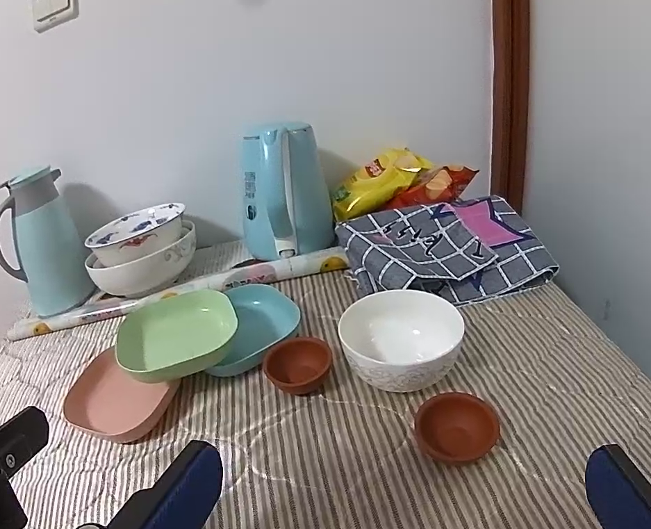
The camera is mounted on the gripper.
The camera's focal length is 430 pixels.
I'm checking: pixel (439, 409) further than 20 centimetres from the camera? Yes
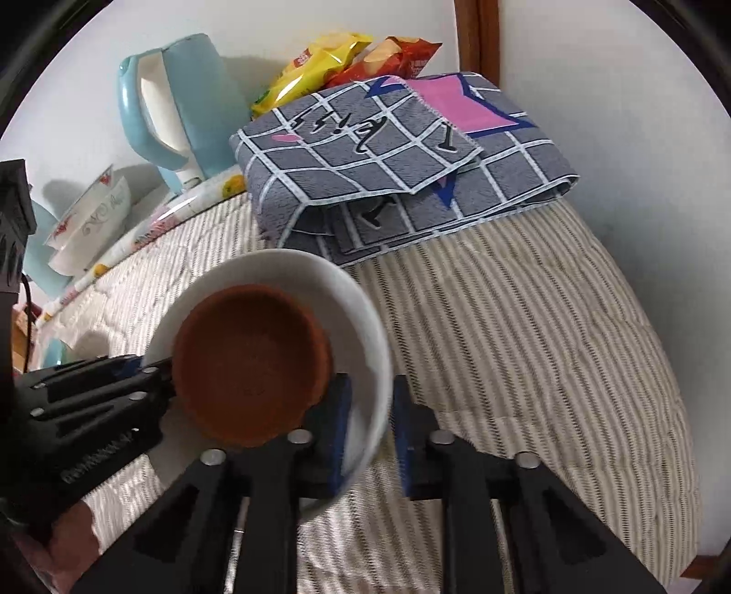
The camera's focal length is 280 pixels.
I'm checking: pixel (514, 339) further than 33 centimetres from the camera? No
